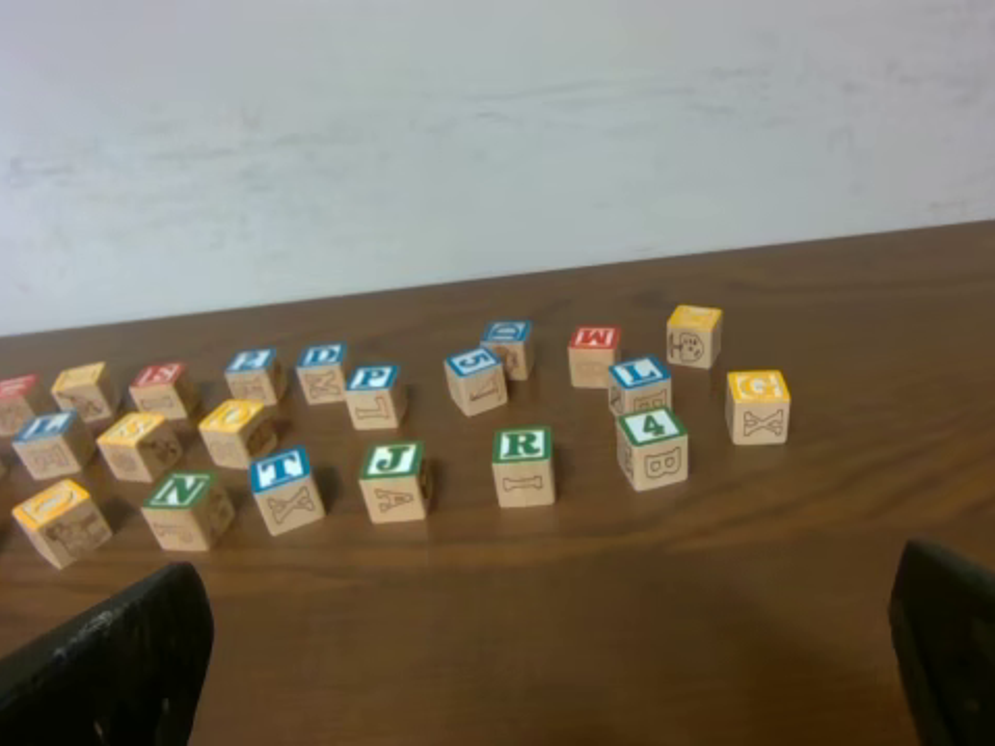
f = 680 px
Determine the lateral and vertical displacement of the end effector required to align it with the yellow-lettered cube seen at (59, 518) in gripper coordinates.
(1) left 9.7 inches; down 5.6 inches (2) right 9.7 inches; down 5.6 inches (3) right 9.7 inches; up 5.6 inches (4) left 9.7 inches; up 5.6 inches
(1)
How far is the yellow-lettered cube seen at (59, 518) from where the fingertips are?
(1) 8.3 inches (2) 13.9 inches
(2)
